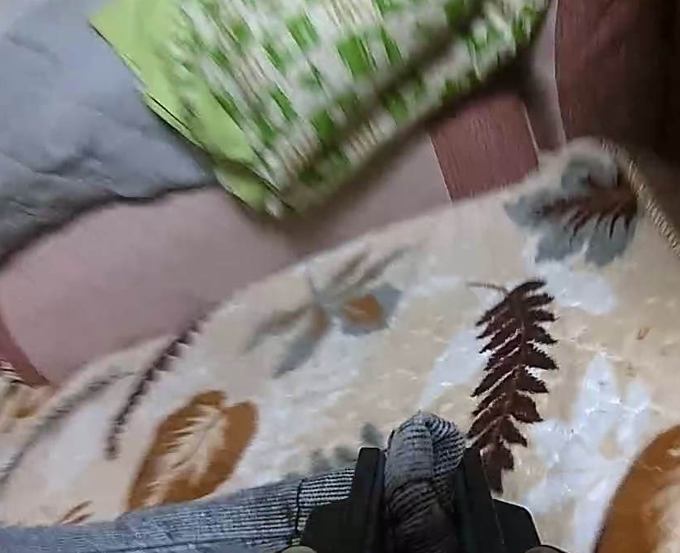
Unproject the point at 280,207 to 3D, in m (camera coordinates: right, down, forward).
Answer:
(-0.056, -0.064, 0.462)

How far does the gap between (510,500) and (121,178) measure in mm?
472

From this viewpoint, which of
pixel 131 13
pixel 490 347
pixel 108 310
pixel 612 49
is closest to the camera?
pixel 490 347

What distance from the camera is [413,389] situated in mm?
333

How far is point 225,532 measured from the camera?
14.6 centimetres

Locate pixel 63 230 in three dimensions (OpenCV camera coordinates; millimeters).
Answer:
(-343, -63, 556)

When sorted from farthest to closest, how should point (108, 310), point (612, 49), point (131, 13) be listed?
point (108, 310) → point (131, 13) → point (612, 49)

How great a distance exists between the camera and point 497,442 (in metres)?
0.274

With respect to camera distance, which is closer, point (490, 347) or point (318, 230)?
point (490, 347)

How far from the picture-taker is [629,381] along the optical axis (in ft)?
0.851

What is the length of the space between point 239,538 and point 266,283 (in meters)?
0.394

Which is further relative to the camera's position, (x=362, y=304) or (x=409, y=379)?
(x=362, y=304)

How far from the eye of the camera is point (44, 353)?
61.8 centimetres

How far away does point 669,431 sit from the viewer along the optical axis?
0.223 metres

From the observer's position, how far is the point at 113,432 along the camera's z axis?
0.455m

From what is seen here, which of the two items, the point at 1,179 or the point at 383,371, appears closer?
the point at 383,371

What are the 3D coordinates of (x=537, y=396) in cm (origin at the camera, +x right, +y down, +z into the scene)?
(12.0, 7.2, 28.4)

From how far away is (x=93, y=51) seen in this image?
0.472 meters

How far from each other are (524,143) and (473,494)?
44.2 cm

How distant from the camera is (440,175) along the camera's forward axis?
1.546ft

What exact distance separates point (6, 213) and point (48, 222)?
6.0cm

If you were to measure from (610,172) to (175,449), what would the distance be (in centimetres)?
44.9

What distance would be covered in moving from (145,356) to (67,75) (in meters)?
0.335
